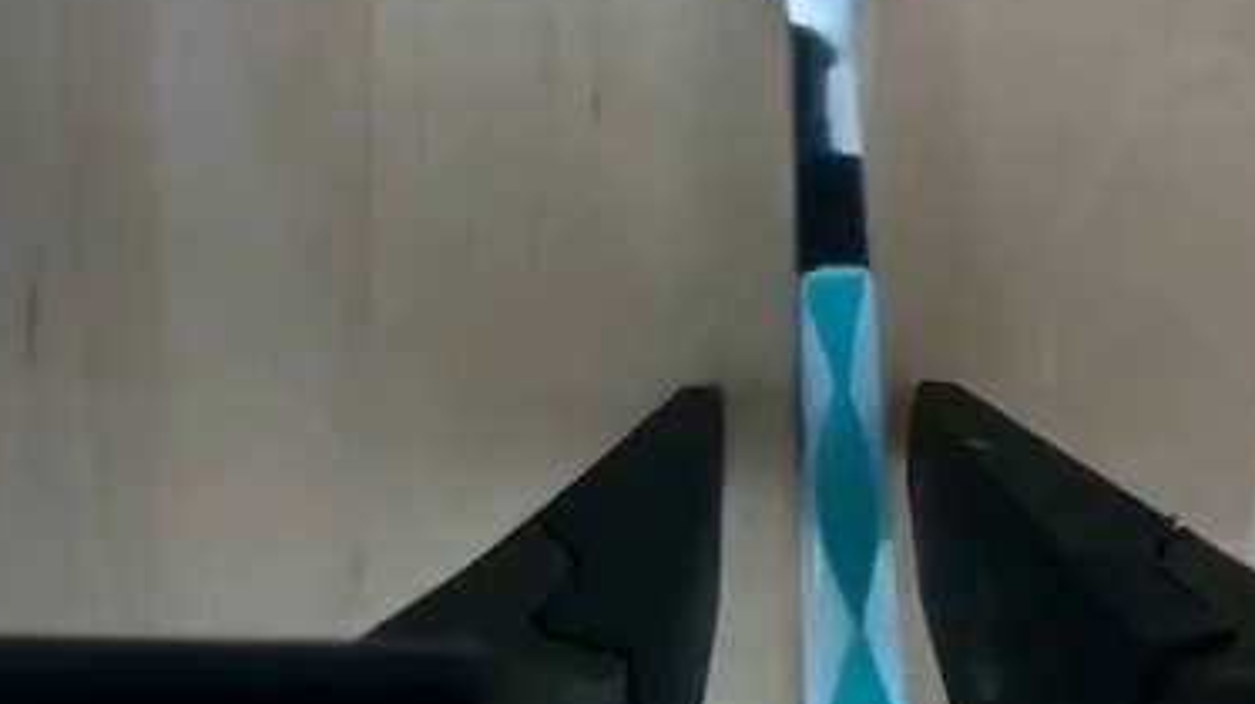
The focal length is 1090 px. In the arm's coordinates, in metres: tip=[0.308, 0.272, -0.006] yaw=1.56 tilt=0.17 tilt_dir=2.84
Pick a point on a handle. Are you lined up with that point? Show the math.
Handle: at (840, 383)
Where the gripper would land: (818, 432)
Offset right in the picture ≈ 0.000 m
Offset up in the picture ≈ 0.008 m
Picture right, in the arm's axes = (cos(yaw), sin(yaw)) = (cos(1.56), sin(1.56)) = (0.011, 1.000)
Picture up, in the arm's axes = (-sin(yaw), cos(yaw)) = (-1.000, 0.011)
Move = offset right * picture right + offset up * picture up = 0.000 * (0.011, 1.000) + 0.008 * (-1.000, 0.011) = (-0.008, 0.000) m
New position = tip + move = (0.308, 0.272) + (-0.008, 0.000) = (0.300, 0.272) m
Length of the move = sqrt((-0.008)^2 + 0.000^2) = 0.008 m
Lined up (within 0.02 m)? 0.008 < 0.02, so yes
